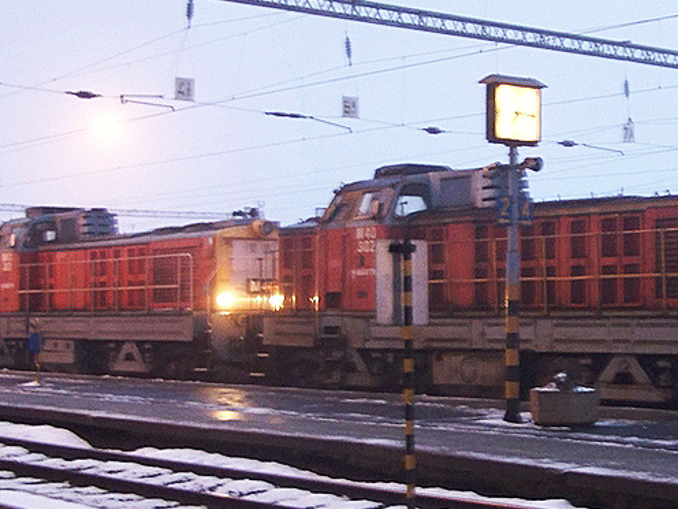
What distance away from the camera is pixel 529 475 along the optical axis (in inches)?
451

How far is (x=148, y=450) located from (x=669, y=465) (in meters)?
6.42

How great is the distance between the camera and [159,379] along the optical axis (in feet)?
94.1

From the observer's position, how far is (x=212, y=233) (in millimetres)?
27152

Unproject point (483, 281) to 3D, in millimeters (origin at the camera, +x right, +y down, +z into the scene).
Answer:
(2364, 439, 20687)

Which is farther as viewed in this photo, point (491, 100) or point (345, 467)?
point (491, 100)

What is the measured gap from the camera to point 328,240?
78.3ft

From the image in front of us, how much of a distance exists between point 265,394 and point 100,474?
9.37 m

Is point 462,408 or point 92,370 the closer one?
point 462,408

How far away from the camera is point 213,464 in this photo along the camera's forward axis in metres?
13.9

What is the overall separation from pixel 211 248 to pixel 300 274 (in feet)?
8.57

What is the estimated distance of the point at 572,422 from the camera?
15552 millimetres

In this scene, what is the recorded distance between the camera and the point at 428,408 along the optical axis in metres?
18.9

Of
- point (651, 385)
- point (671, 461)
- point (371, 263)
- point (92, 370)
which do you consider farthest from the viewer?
point (92, 370)

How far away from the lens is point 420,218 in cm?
2229

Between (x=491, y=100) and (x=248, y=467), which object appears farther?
(x=491, y=100)

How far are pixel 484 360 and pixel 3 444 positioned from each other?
7.80 m

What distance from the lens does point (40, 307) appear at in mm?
33033

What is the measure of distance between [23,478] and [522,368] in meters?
8.82

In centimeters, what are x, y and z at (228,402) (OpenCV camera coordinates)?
(-177, 241, 2088)

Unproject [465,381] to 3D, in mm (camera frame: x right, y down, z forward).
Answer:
(2092, 2094, 20901)

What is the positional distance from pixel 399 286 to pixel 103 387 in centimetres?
1793

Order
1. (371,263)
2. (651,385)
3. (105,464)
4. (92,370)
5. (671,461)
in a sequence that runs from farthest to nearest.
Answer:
1. (92,370)
2. (371,263)
3. (651,385)
4. (105,464)
5. (671,461)
